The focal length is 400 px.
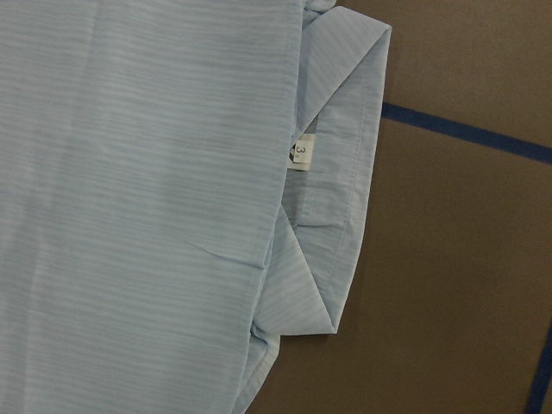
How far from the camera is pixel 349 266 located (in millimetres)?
256

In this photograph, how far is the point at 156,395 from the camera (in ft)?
0.861

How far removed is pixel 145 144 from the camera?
271mm

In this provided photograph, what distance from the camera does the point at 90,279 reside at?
270mm

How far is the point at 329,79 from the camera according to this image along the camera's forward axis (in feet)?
0.849

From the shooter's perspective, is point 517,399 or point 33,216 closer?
point 517,399

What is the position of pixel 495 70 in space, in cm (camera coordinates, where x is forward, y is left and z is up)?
(25.6, -14.1, 8.7)

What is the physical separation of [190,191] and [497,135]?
20.2cm

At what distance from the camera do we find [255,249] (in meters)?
0.258

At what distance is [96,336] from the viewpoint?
267 mm

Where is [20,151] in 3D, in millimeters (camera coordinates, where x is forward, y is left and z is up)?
(281, 181, 38)

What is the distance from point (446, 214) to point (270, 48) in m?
0.158

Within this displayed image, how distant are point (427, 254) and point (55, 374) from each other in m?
0.260

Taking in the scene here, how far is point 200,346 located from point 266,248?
0.077 m

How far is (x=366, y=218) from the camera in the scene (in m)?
0.258

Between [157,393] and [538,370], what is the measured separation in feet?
0.791

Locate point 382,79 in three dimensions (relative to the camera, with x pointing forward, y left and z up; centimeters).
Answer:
(26.0, -6.9, 8.2)

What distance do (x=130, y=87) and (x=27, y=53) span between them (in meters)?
0.083

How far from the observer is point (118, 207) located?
27.1 centimetres
